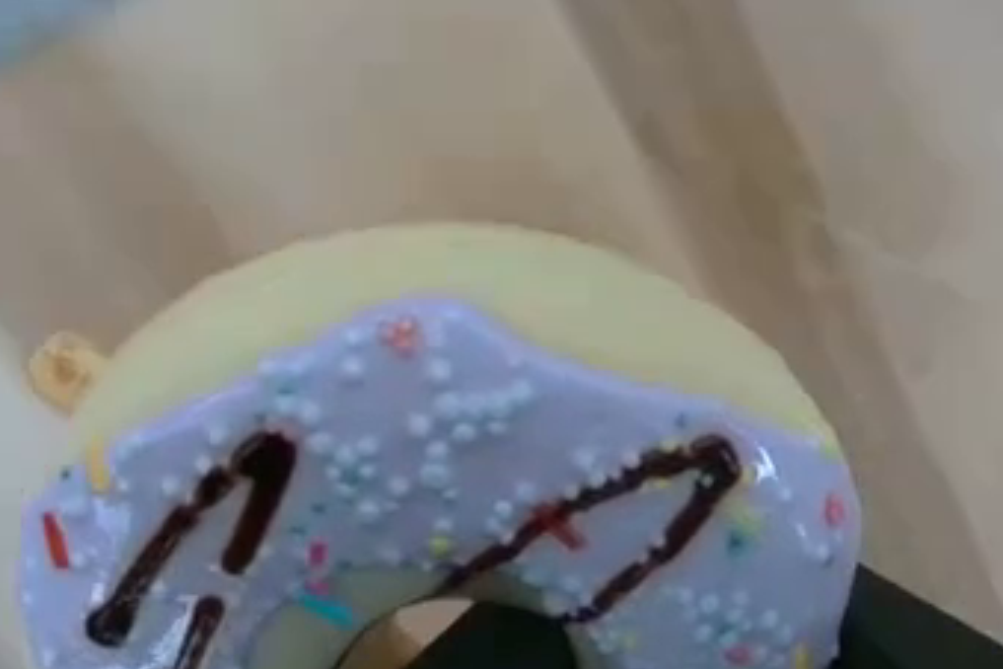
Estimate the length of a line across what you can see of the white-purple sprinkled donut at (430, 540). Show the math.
Physical size ≈ 6.8 cm
Opposite edges: (50, 486), (840, 641)
Apparent size = sqrt((840 - 50)^2 + (641 - 486)^2) = 805 px
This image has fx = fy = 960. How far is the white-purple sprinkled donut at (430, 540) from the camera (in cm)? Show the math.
Distance = focal length * physical size / apparent size = 960 * 6.8 / 805 = 8.1 cm
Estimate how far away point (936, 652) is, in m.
0.076
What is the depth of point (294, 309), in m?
0.075
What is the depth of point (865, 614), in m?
0.084
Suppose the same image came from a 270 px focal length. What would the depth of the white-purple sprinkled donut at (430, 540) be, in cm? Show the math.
Distance = focal length * physical size / apparent size = 270 * 6.8 / 805 = 2.3 cm
